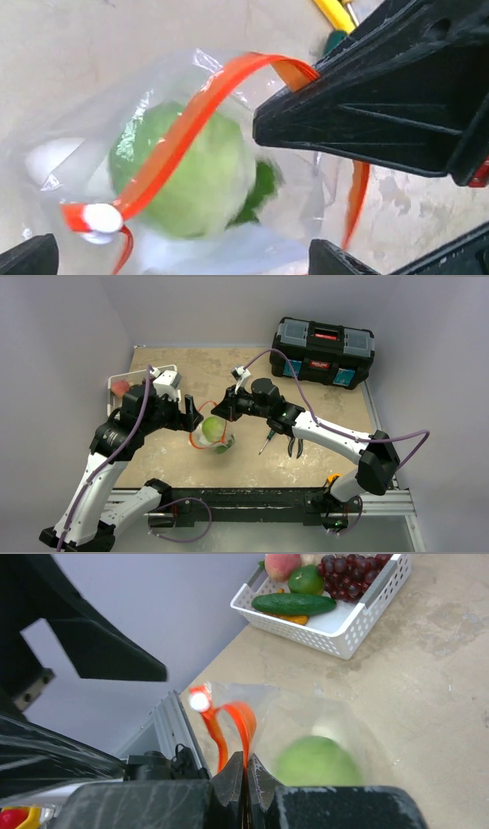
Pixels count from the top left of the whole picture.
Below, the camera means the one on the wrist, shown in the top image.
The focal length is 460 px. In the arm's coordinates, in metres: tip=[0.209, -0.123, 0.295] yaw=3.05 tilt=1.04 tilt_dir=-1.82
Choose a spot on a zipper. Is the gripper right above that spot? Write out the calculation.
Zipper: at (195, 120)
Going straight down, the gripper lands at: (113, 248)
Gap right in the image ≈ 0.010 m
Gap up in the image ≈ 0.049 m
Image right, in the arm's axes = (cos(yaw), sin(yaw)) = (cos(3.05), sin(3.05)) = (-0.996, 0.091)
Image up, in the arm's axes = (-sin(yaw), cos(yaw)) = (-0.091, -0.996)
Move = gap right · image right + gap up · image up = 0.010 · (-0.996, 0.091) + 0.049 · (-0.091, -0.996) = (-0.014, -0.048) m
Goal = tip + move = (0.209, -0.123) + (-0.014, -0.048) = (0.195, -0.171) m
Distance to move = √((-0.014)² + (-0.048)²) = 0.050 m
Lined up (within 0.02 m)? 0.050 ≥ 0.02, so no
